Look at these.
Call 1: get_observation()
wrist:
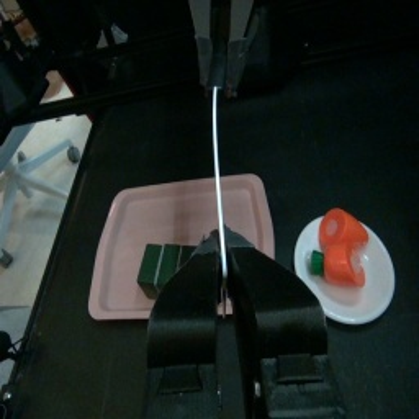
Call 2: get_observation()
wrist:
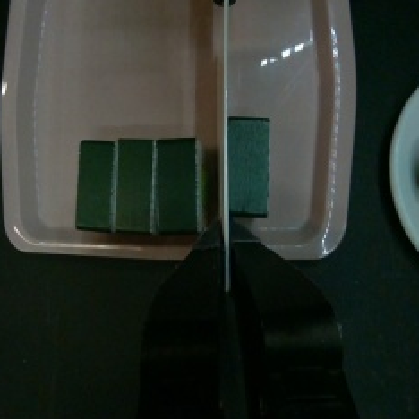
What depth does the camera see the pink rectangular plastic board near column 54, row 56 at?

approx. 24.4 centimetres

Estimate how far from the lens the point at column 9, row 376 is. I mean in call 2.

approx. 21.1 centimetres

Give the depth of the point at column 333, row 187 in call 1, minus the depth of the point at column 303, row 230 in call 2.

19.0 centimetres

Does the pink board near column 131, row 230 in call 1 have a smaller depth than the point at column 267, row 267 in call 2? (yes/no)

no

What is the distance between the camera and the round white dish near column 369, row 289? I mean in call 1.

approx. 30.0 centimetres

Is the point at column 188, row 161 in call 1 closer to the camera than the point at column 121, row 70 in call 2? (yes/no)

no

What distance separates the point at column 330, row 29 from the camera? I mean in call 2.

approx. 21.5 centimetres

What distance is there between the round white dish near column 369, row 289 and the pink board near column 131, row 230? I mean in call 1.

approx. 33.6 centimetres

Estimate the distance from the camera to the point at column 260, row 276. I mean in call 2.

approx. 9.2 centimetres

